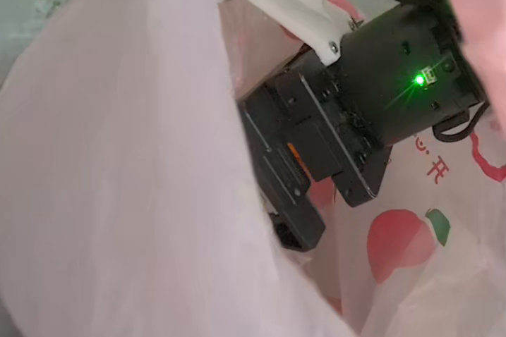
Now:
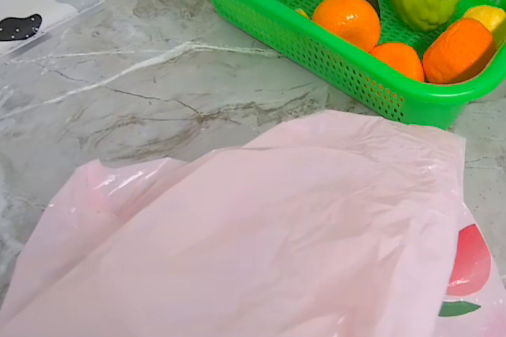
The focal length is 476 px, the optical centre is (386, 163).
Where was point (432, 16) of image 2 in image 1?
out of view
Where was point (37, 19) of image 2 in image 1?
out of view
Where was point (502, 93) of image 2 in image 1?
out of view
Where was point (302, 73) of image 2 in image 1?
out of view
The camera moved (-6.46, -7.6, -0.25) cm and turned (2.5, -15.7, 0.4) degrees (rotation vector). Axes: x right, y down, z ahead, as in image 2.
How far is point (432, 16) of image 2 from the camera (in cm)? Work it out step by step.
Match in image 1: out of view, so can't triangulate
Depth by eye ≈ 49.6 cm
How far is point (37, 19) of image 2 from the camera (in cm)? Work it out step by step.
Match in image 1: out of view, so can't triangulate
Depth by eye ≈ 52.5 cm
